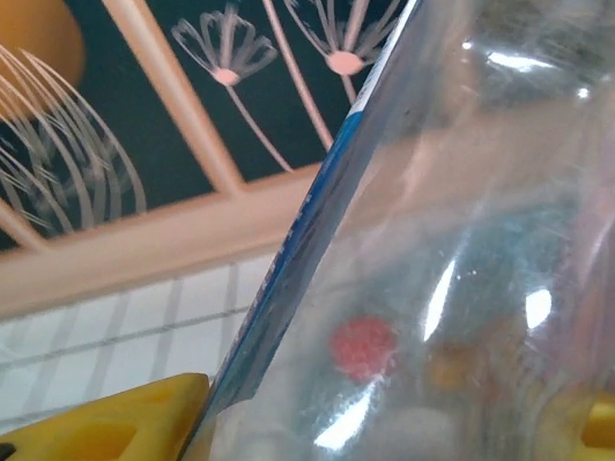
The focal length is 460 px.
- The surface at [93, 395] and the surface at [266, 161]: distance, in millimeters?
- 408 millimeters
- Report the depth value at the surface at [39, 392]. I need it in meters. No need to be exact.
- 0.69 meters
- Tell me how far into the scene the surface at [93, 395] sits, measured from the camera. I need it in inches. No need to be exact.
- 26 inches
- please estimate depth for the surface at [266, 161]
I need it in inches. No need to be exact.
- 26 inches
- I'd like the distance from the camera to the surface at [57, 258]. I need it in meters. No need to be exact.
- 0.79 meters
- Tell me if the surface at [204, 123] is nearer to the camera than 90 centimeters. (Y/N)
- Y
